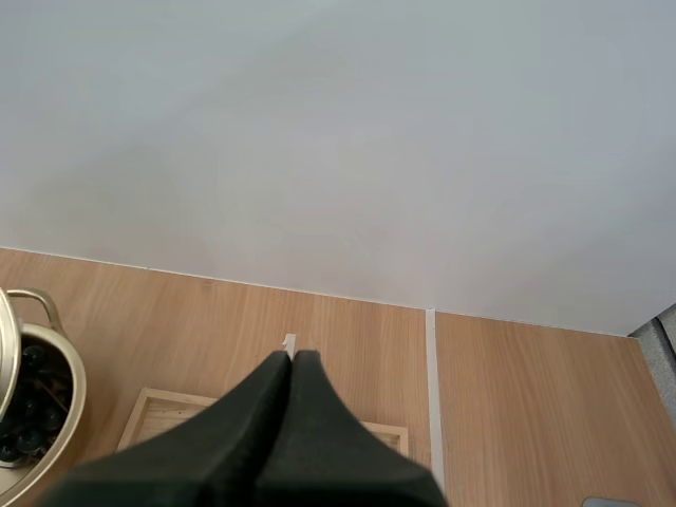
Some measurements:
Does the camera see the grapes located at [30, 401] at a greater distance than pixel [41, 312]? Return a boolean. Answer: false
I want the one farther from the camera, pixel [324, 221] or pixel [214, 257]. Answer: pixel [214, 257]
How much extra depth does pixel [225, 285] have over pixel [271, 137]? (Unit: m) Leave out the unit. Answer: 0.170
